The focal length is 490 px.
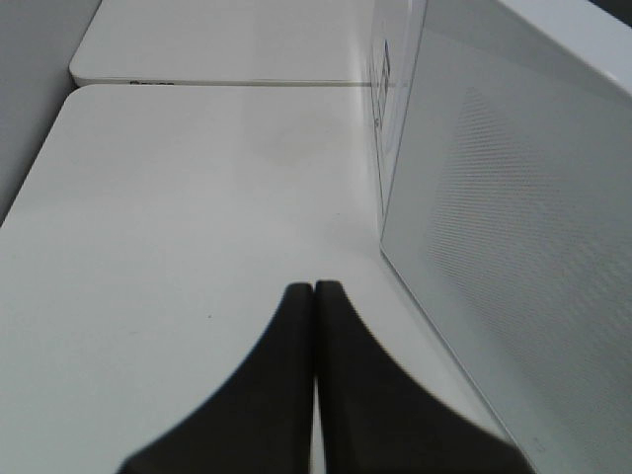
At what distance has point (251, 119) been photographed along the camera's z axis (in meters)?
0.535

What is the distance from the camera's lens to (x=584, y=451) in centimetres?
25.5

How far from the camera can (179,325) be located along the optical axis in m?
0.378

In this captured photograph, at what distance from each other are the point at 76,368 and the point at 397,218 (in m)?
0.258

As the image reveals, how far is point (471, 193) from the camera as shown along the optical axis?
26.7 cm

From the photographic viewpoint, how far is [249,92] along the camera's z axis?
22.21 inches

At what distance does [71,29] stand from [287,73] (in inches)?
10.49

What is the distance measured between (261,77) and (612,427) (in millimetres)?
484

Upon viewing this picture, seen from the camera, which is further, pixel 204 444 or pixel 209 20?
pixel 209 20

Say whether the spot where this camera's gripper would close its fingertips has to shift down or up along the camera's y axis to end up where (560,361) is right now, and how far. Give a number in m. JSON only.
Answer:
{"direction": "down", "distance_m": 0.042}

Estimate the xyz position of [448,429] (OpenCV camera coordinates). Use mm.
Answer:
(17, 27, 63)

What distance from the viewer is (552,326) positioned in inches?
9.56

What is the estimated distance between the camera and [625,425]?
219 millimetres

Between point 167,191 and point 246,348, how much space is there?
183 millimetres

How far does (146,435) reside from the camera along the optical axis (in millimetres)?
327

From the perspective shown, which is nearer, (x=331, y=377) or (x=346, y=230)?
(x=331, y=377)

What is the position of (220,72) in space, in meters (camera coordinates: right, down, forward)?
(-0.112, -0.171, 0.586)

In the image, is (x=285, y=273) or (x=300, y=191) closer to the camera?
(x=285, y=273)

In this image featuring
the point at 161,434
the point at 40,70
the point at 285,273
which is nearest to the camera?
the point at 161,434

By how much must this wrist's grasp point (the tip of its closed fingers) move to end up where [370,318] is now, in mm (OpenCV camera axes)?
(44, 49, 261)

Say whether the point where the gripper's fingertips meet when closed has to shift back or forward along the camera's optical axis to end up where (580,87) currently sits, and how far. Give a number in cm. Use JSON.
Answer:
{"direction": "forward", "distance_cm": 5.9}

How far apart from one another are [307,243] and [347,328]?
334mm

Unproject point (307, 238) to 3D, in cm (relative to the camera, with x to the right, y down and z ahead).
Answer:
(-0.6, 2.0, 43.2)

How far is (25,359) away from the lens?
14.23 inches

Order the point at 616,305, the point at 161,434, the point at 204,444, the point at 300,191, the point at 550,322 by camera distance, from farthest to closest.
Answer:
the point at 300,191
the point at 161,434
the point at 550,322
the point at 616,305
the point at 204,444

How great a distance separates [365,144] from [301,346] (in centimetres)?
43.5

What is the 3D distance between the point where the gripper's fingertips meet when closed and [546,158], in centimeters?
14.3
